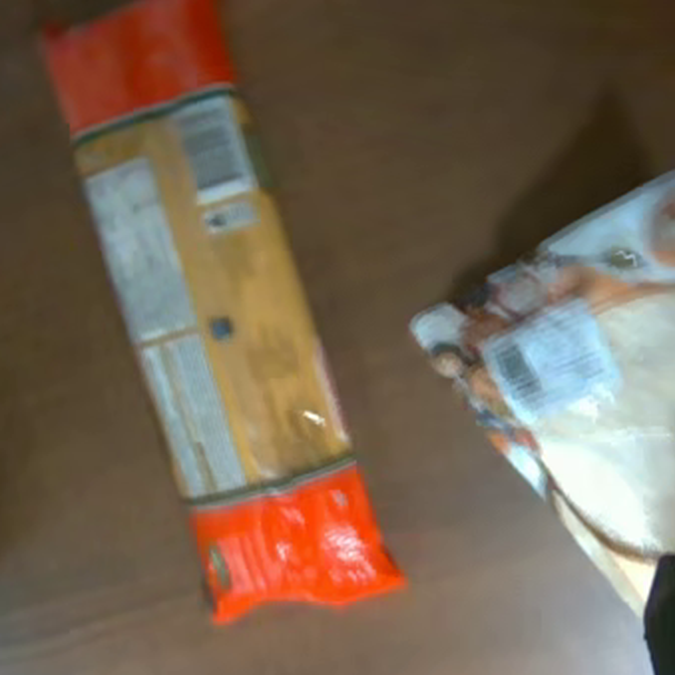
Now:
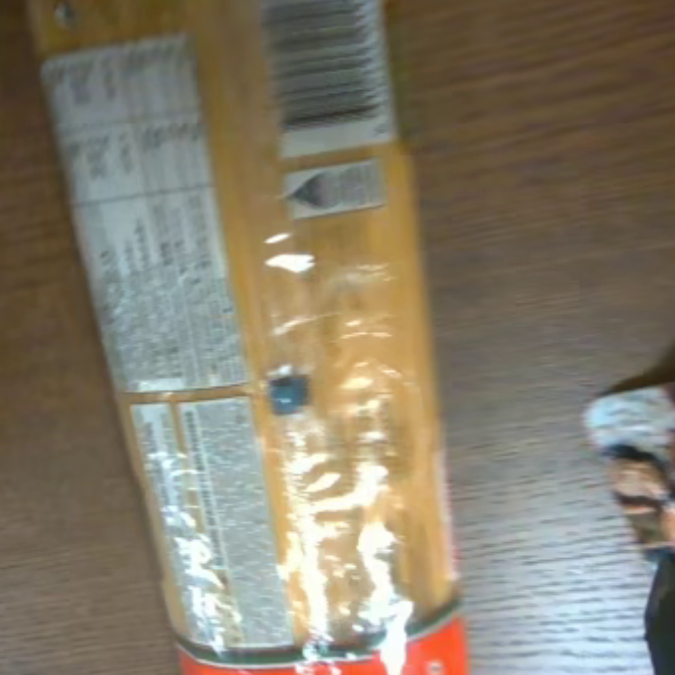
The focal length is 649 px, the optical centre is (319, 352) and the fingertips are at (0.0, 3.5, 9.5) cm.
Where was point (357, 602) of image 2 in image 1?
[281, 453]
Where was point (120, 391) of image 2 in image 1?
[134, 343]
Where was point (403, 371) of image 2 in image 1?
[282, 309]
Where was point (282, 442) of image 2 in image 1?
[221, 356]
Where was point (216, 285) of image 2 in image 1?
[175, 275]
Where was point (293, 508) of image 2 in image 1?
[233, 396]
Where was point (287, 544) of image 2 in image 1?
[234, 418]
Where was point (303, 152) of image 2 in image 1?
[209, 201]
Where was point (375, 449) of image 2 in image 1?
[274, 356]
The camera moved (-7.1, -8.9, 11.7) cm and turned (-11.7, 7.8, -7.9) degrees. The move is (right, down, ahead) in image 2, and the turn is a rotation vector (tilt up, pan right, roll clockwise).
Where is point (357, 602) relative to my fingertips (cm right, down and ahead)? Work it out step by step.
In image 1: (281, 453)
Lens distortion: small
With the camera's turn undone = (281, 453) rotated by (11.7, -7.8, 7.9) degrees = (187, 308)
Shift in y = 308 - 602 = -294 px
Pixels from centre = 308 - 352 = -44 px
Depth = (focal length * move down - pixels from centre * move ahead) / shift = (649 * (-8.9) - (-44) * 11.7) / (-294) = (-5776.1 - (-514.8)) / (-294) = -5261.3 / (-294) = 17.9 cm
Right of the camera = (x - centre x) * depth / focal length = (357 - 319) * 17.9 / 649 = 1.0 cm
Down from the camera = (y - centre y) * depth / focal length = (602 - 352) * 17.9 / 649 = 6.9 cm
From the fingertips = (right, down, depth) - fingertips = (1.0, 6.9, 17.9) - (0.0, 3.5, 9.5) = (1.0, 3.4, 8.4) cm
Between the fingers? no
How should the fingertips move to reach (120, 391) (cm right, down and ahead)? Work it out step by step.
In image 1: (134, 343)
Lens distortion: small
With the camera's turn undone = (134, 343) rotated by (11.7, -7.8, 7.9) degrees = (40, 170)
Shift in y = 170 - 391 = -221 px
Pixels from centre = 170 - 352 = -182 px
Depth = (focal length * move down - pixels from centre * move ahead) / shift = (649 * (-8.9) - (-182) * 11.7) / (-221) = (-5776.1 - (-2129.4)) / (-221) = -3646.7 / (-221) = 16.5 cm
Right of the camera = (x - centre x) * depth / focal length = (120 - 319) * 16.5 / 649 = -5.1 cm
Down from the camera = (y - centre y) * depth / focal length = (391 - 352) * 16.5 / 649 = 1.0 cm
From the fingertips = (right, down, depth) - fingertips = (-5.1, 1.0, 16.5) - (0.0, 3.5, 9.5) = (-5.1, -2.5, 7.0) cm
Between the fingers? no
